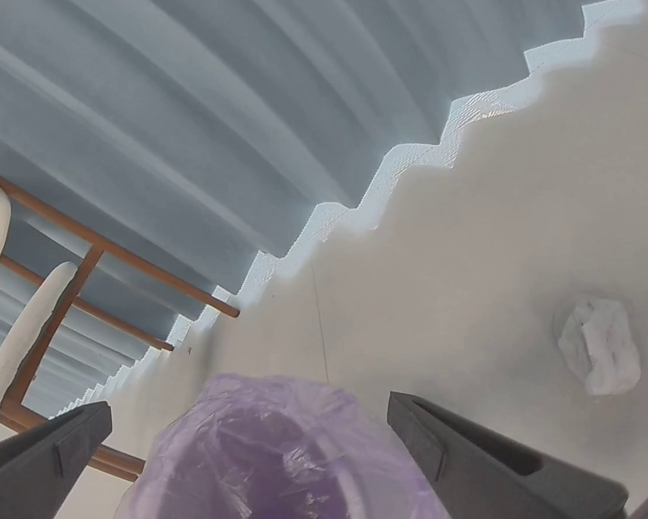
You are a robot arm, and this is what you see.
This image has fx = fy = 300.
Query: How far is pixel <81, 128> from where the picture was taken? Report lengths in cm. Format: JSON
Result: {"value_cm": 47.5}
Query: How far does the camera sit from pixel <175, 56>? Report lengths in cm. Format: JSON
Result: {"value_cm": 41.9}
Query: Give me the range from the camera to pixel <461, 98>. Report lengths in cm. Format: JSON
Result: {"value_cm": 58.8}
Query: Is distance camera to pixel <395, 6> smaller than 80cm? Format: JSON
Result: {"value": true}
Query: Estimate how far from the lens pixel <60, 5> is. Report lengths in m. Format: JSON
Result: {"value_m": 0.302}
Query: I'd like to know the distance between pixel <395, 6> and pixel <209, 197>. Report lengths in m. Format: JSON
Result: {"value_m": 0.501}
